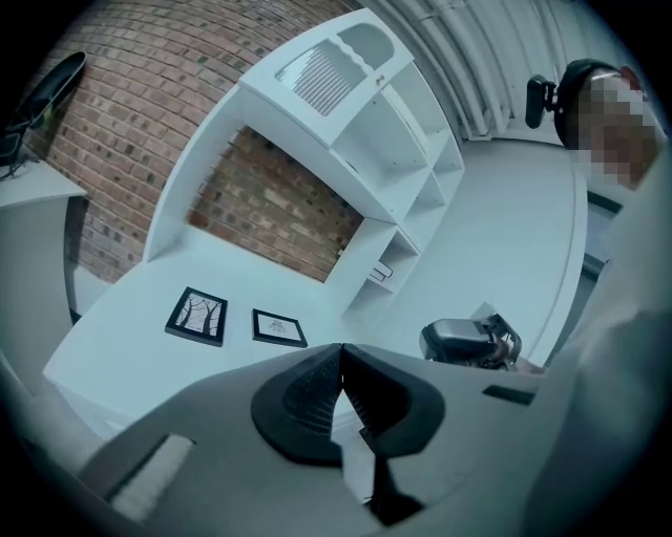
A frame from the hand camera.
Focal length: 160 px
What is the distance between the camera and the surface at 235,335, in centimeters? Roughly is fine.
About 31 centimeters
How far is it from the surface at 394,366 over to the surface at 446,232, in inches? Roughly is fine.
About 52 inches
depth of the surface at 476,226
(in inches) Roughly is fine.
About 36 inches
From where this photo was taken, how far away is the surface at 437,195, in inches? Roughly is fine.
About 30 inches
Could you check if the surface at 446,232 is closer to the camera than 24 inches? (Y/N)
N
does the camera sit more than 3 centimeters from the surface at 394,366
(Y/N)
Y
